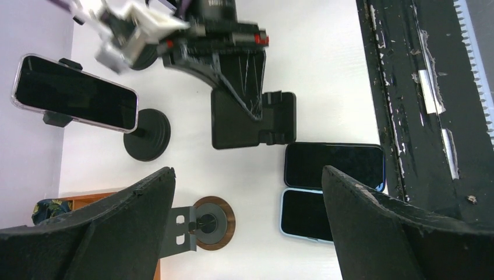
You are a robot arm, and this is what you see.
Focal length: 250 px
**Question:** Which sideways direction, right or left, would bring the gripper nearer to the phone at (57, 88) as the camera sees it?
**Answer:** left

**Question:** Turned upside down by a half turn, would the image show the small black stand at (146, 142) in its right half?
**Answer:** yes

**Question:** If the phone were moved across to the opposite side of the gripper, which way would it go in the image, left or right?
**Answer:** right

